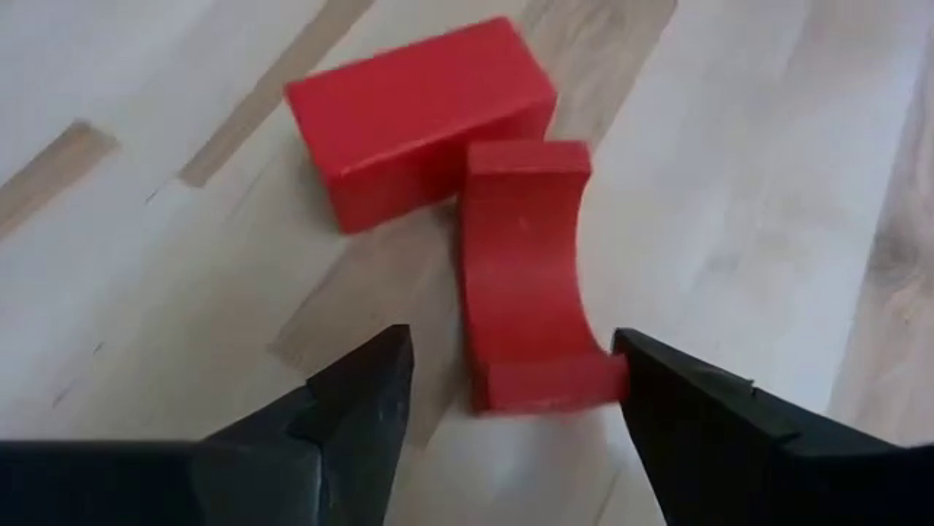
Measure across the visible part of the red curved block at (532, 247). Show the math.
True span: about 6.0 cm
Endpoints: (519, 140), (552, 410)
Span in the image = sqrt((552 - 519)^2 + (410 - 140)^2) = 272 px
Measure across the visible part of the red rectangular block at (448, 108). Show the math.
True span: about 6.1 cm
Endpoints: (313, 162), (543, 71)
Span in the image = sqrt((543 - 313)^2 + (162 - 71)^2) = 247 px
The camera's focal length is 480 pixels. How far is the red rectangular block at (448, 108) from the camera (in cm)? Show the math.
Depth = focal length * true span / span in the image = 480 * 6.1 / 247 = 11.9 cm
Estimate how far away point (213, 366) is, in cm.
11.7
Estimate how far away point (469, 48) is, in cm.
12.1
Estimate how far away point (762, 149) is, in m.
0.16
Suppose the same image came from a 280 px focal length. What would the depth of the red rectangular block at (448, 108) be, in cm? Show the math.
Depth = focal length * true span / span in the image = 280 * 6.1 / 247 = 6.9 cm
